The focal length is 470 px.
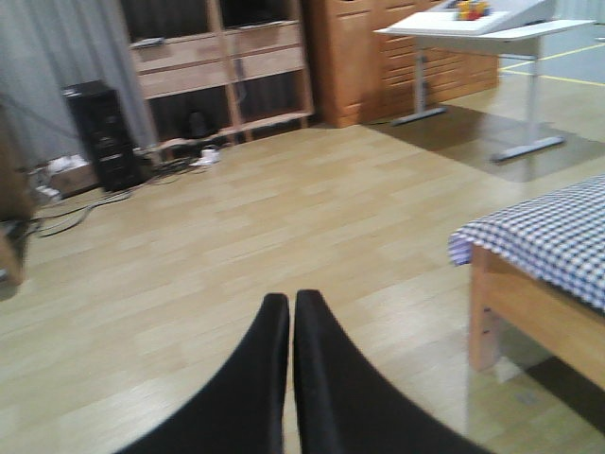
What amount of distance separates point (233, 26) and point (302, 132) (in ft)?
2.914

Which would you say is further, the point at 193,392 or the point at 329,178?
the point at 329,178

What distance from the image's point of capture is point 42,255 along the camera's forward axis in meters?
2.240

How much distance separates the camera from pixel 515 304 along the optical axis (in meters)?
1.086

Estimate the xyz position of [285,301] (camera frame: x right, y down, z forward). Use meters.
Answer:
(-0.001, 0.022, 0.108)

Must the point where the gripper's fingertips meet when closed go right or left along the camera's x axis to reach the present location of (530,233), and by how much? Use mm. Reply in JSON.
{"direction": "right", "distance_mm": 499}

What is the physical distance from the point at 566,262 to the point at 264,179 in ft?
6.586

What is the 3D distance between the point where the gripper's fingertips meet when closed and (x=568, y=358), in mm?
911

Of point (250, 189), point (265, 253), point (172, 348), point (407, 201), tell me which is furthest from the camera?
point (250, 189)

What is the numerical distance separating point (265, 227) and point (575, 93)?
2.836 meters

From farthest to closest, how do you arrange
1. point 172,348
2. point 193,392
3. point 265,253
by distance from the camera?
point 265,253 → point 172,348 → point 193,392

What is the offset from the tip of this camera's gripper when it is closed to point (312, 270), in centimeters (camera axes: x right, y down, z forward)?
(8.5, 21.8, 170.9)

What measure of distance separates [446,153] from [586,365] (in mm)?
2091

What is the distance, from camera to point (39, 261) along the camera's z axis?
86.26 inches

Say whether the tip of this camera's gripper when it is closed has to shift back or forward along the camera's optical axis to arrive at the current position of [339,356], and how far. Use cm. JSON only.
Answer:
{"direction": "back", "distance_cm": 3.5}

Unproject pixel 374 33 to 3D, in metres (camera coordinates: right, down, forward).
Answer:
(0.603, -1.239, 3.368)

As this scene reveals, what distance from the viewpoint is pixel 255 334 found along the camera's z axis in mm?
92

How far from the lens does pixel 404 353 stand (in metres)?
1.374

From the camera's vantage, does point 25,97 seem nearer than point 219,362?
No

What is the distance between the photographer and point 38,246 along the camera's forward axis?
233.2 centimetres

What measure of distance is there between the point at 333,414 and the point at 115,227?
2.523 meters

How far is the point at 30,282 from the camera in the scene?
2024 millimetres

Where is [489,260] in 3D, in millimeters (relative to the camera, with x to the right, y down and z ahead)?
(469, 127, 1112)

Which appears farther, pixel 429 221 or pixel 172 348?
pixel 429 221

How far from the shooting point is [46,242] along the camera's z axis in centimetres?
235.4

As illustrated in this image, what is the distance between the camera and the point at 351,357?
8.5cm

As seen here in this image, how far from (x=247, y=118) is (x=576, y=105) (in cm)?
236.0
